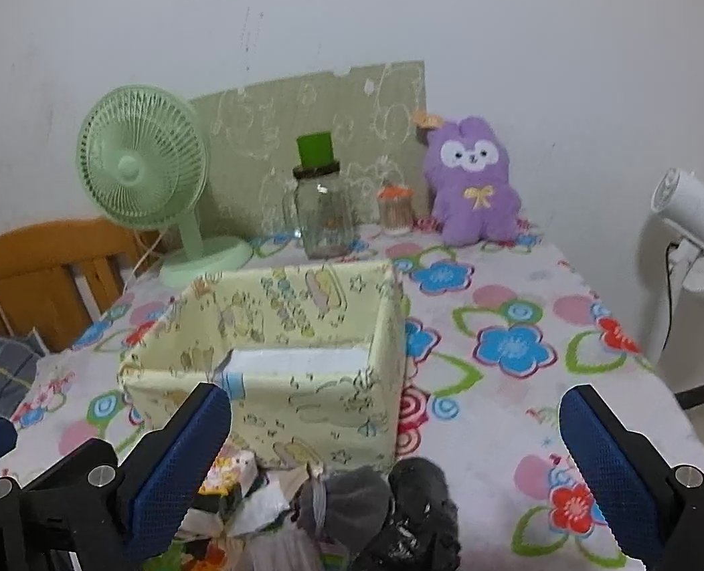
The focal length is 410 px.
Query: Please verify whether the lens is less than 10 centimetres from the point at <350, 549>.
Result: No
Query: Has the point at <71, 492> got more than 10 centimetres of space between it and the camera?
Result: No
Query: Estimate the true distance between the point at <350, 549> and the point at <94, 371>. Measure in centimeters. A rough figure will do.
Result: 40 centimetres
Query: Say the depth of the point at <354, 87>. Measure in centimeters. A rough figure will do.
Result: 64 centimetres
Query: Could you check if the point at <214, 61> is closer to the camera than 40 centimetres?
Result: No
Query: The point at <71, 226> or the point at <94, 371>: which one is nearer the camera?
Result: The point at <94, 371>
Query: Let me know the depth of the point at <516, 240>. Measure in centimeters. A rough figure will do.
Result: 59 centimetres
